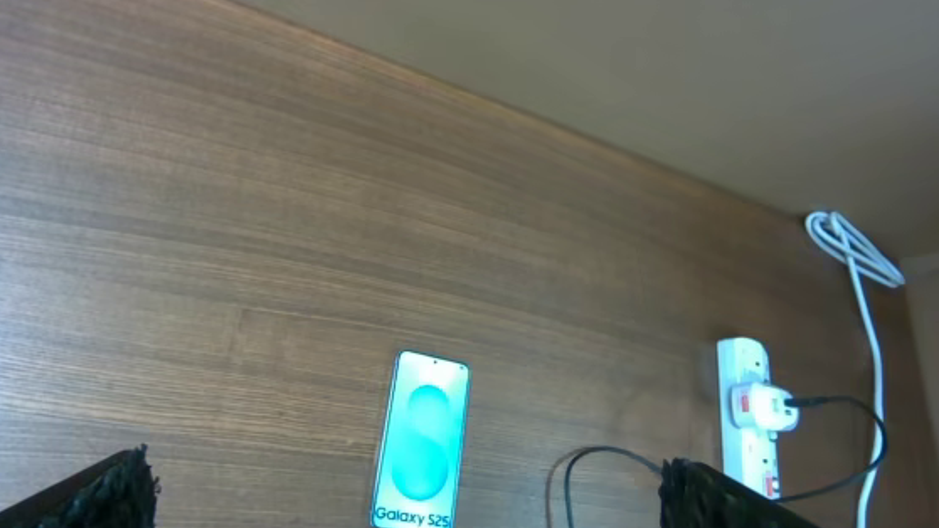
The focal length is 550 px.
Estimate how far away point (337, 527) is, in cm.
42.1
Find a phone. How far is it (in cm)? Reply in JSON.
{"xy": [416, 481], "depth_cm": 44.9}
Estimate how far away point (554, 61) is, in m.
0.54
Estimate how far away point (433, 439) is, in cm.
46.3
